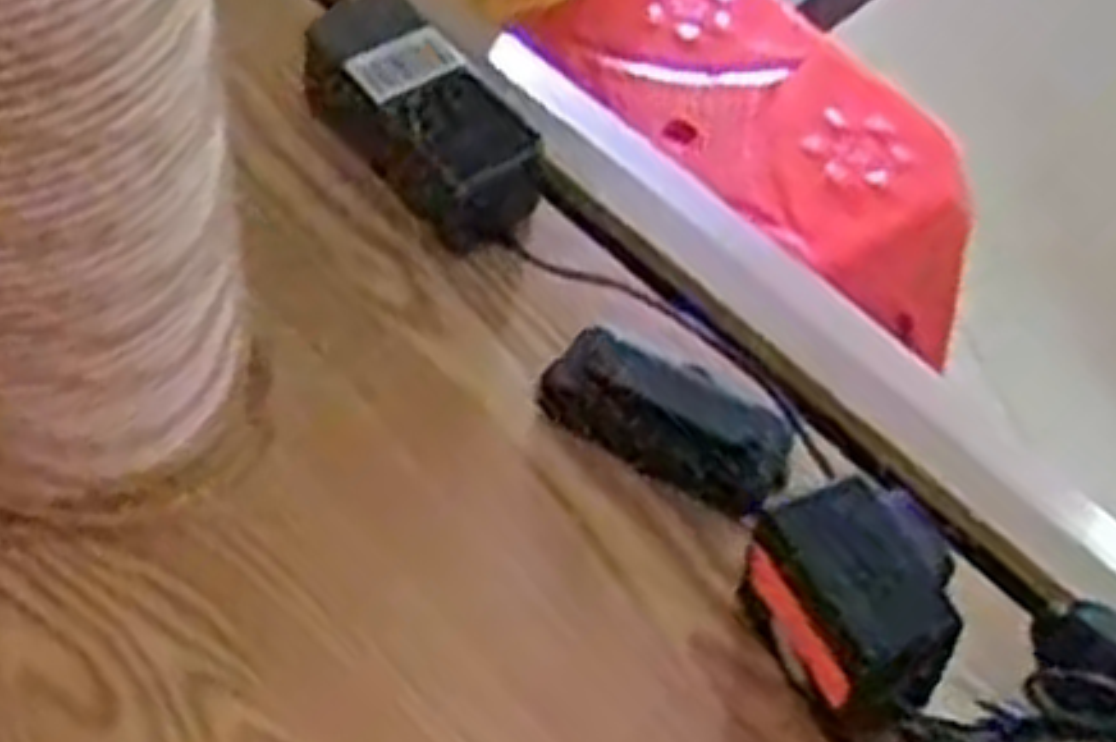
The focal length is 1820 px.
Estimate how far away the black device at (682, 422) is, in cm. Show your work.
Edges: (556, 356), (786, 485)
Real span: about 11.3 cm
Span in pixels = sqrt((786 - 556)^2 + (485 - 356)^2) = 264 px
Depth = focal length * real span / span in pixels = 1820 * 11.3 / 264 = 77.9 cm
